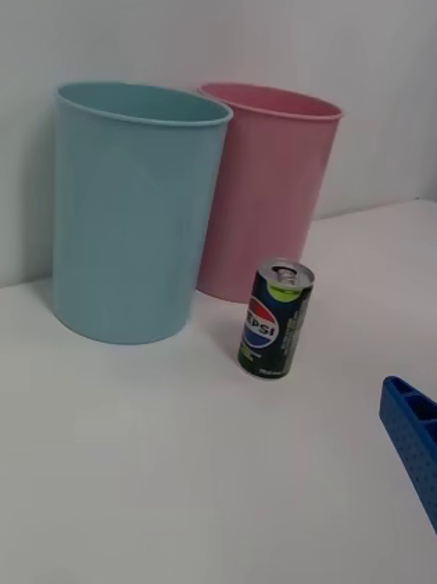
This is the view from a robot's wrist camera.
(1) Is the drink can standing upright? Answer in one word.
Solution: Yes
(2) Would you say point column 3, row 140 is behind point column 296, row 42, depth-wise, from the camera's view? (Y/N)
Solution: N
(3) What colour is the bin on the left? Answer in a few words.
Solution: Light blue
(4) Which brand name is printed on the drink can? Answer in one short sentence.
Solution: The drink can says Pepsi.
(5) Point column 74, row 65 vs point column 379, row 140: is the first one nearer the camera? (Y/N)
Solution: Y
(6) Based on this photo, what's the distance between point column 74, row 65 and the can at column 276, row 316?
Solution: 31.1 cm
